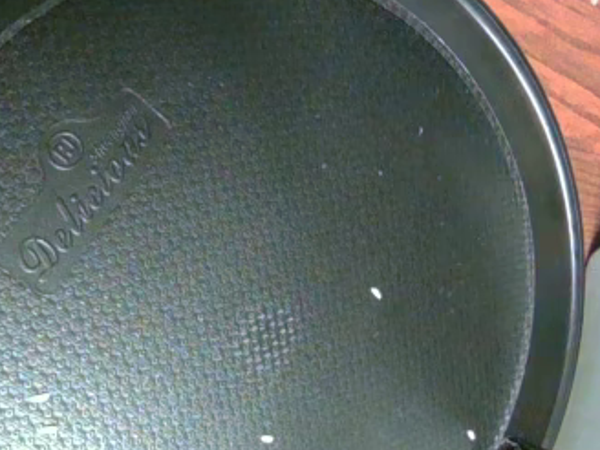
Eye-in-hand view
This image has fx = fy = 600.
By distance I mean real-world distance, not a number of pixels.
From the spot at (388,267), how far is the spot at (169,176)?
120 millimeters

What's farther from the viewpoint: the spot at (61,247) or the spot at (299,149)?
The spot at (299,149)

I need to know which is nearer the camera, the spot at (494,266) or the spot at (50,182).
The spot at (50,182)

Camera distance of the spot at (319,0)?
270 millimeters

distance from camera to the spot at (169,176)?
239 millimeters

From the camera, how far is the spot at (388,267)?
299 millimeters

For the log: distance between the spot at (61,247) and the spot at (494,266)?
227 millimeters

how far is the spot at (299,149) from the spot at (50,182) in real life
109 millimeters

